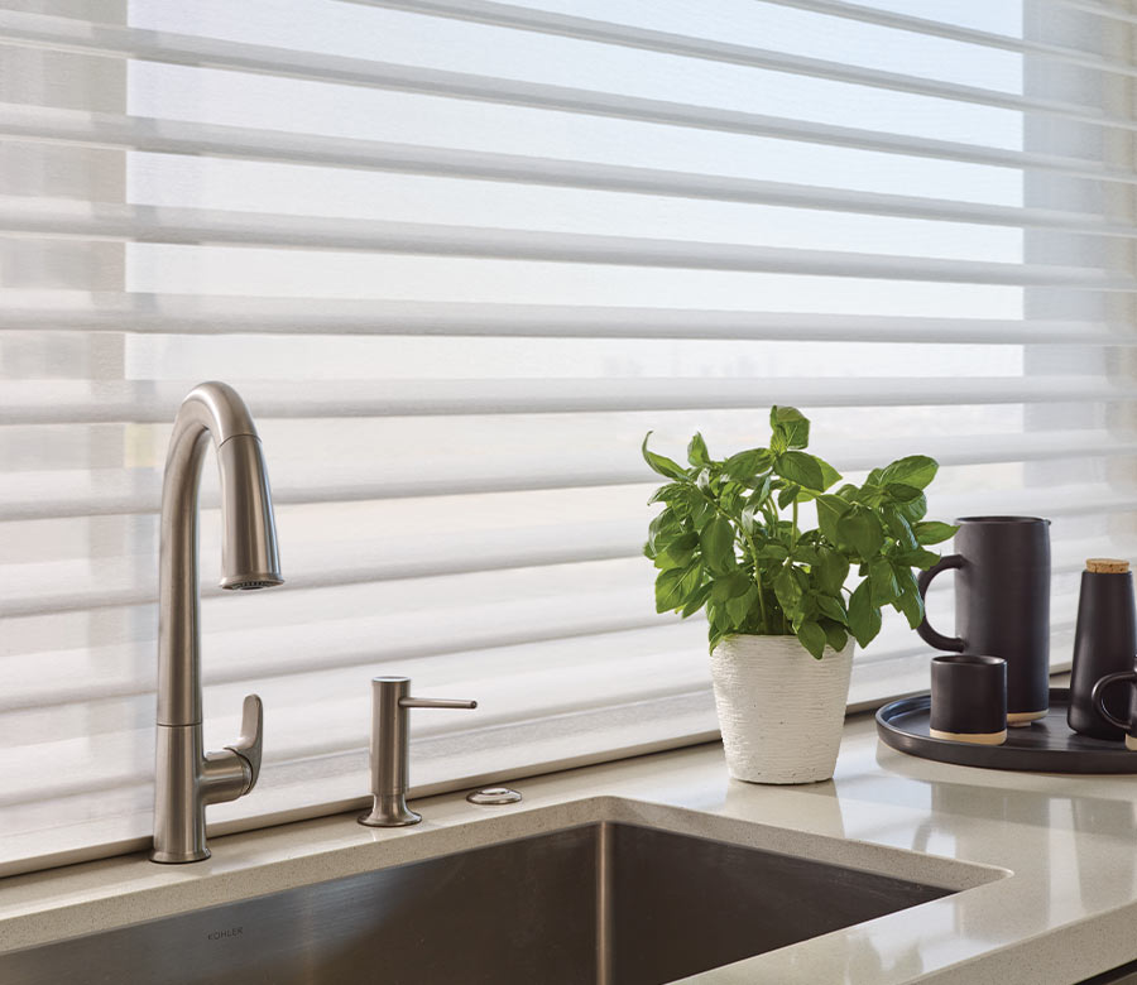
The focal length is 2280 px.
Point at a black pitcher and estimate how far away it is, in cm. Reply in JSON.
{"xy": [1003, 602], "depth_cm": 222.4}
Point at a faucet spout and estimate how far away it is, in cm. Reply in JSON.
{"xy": [181, 614], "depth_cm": 175.9}
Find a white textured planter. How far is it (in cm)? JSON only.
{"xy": [780, 707], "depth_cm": 200.6}
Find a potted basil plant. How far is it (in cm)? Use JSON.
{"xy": [787, 584], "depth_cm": 198.8}
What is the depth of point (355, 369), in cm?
194.3
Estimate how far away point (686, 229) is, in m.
2.171
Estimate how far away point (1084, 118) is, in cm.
257.8
